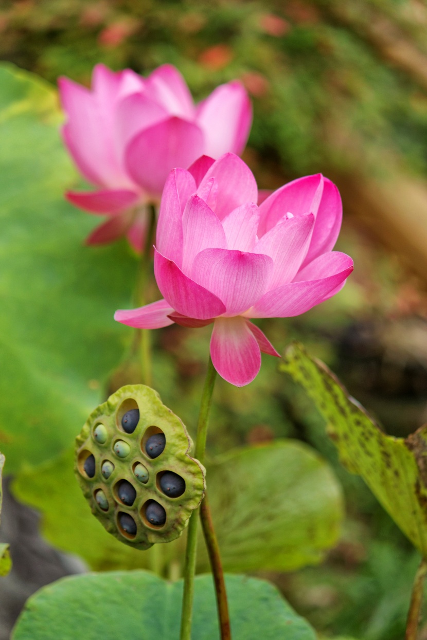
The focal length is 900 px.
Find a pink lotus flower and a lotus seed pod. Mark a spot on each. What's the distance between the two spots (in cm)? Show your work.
Pink lotus flower: pixel (241, 257), depth ≈ 52.3 cm
Lotus seed pod: pixel (139, 468), depth ≈ 50.3 cm
Gap in the image plane ≈ 13.2 cm
Depth gap = 52.3 − 50.3 = 2.0 cm
Total distance = √(gap in the image plane² + depth gap²) = √(13.2² + 2.0²) = 13.4 cm
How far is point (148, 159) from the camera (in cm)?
77.4
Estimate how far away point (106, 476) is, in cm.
51.2
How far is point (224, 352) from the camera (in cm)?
55.3
